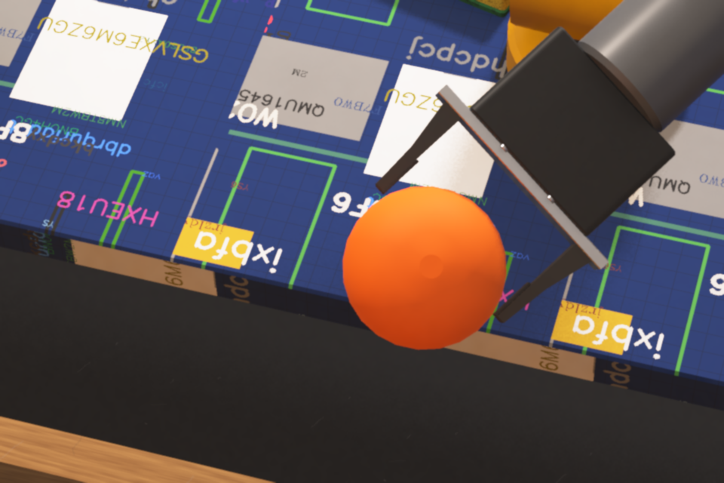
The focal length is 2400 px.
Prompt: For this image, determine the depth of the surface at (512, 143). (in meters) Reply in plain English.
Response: 1.17 metres or so.

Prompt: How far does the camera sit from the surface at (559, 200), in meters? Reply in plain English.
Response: Around 1.18 metres.

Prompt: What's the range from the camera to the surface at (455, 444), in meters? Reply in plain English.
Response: 2.24 metres or so.

